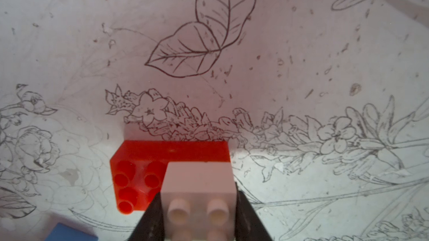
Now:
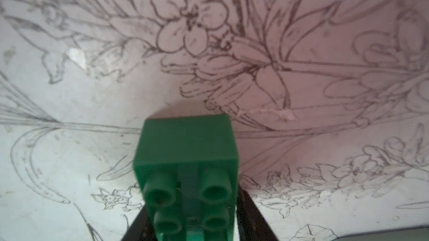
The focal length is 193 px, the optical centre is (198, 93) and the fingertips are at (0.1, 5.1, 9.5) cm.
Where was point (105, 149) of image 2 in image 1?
[287, 216]
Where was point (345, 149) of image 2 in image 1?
out of view
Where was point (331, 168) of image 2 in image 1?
out of view
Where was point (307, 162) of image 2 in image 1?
out of view
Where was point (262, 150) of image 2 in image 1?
[393, 199]
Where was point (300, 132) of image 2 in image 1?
[416, 182]
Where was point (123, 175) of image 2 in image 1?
[297, 234]
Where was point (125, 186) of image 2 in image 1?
out of view
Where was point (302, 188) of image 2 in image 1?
out of view
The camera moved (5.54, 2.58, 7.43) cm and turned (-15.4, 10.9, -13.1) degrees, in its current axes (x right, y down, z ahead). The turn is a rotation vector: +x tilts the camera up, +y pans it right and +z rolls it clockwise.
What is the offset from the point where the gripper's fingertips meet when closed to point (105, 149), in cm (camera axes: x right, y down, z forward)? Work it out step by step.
In image 1: (287, 216)
Lens distortion: small
With the camera's turn undone = (287, 216) rotated by (15.4, -10.9, 13.1) degrees = (219, 158)
Disparity in x = 219 − 105 = 114 px
Pixels from centre = 219 − 198 = 21 px
Depth = (focal length × move right − pixels from centre × move ahead) / disparity = (193 × 5.54 − 21 × 7.43) / 114 = (1069.22 − 156.03) / 114 = 913.19 / 114 = 8.0 cm
Right of the camera = (x − centre x) × depth / focal length = (105 − 198) × 8.0 / 193 = -3.9 cm
Down from the camera = (y − centre y) × depth / focal length = (149 − 93) × 8.0 / 193 = 2.3 cm
Offset = (right, down, depth) − fingertips = (-3.9, 2.3, 8.0) − (0.1, 5.1, 9.5) = (-4.0, -2.8, -1.5) cm
Between the fingers? no
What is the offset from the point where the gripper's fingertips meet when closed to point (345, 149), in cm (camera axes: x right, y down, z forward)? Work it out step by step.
In image 1: out of view, so can't triangulate
Estimated depth ≈ 8.3 cm
Right of the camera = (x − centre x) × depth / focal length = (345 − 198) × 8.3 / 193 = 6.3 cm
Down from the camera = (y − centre y) × depth / focal length = (149 − 93) × 8.3 / 193 = 2.4 cm
Offset = (right, down, depth) − fingertips = (6.3, 2.4, 8.3) − (0.1, 5.1, 9.5) = (6.2, -2.7, -1.2) cm
Between the fingers? no
